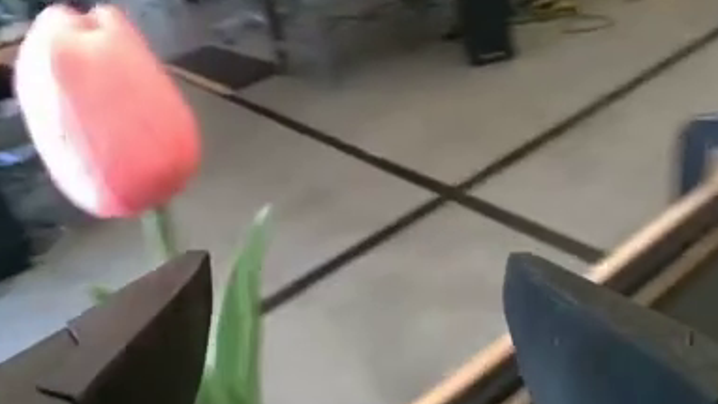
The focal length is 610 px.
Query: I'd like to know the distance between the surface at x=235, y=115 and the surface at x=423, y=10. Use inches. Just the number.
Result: 61.5
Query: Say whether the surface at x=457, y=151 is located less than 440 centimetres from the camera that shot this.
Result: Yes.
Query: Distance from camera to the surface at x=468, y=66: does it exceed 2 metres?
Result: Yes.
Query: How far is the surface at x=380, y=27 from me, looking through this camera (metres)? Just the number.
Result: 4.275
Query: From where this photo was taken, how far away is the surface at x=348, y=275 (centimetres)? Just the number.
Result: 210.9
